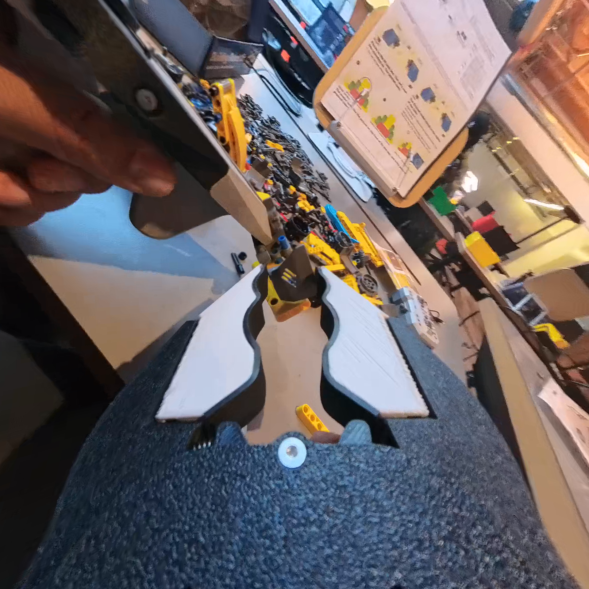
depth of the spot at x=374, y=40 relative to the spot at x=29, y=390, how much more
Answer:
32.1cm
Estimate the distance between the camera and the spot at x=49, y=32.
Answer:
6.4cm
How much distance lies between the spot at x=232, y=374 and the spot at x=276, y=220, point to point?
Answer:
11.5cm
